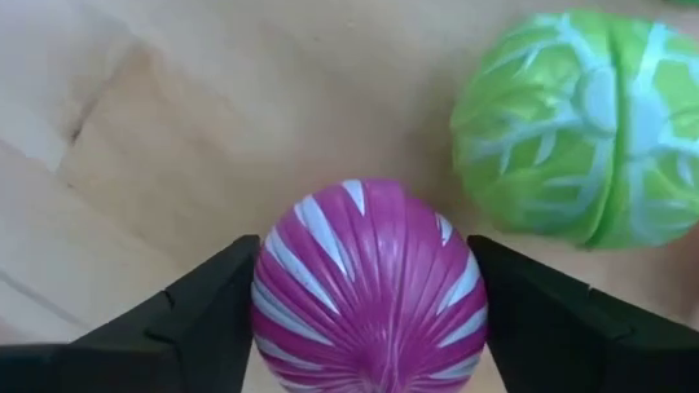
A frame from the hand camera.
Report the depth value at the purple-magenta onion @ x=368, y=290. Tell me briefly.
Approximately 7.5 cm.
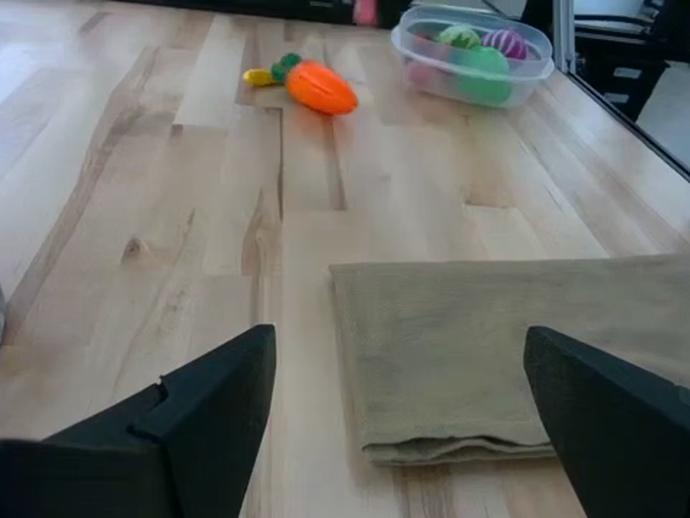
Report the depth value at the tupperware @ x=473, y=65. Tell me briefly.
Approximately 46.3 cm.
